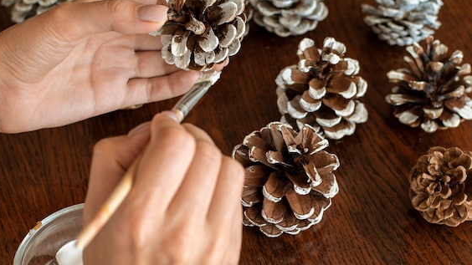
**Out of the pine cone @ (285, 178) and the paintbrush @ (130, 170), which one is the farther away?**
pine cone

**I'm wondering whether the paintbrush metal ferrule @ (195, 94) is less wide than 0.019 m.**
yes

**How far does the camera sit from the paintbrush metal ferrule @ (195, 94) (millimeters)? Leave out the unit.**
550

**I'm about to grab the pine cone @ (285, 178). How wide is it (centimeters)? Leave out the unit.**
6.4

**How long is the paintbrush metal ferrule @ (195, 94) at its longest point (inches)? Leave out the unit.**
1.4

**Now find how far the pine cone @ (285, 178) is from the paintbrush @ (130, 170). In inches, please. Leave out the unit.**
4.9

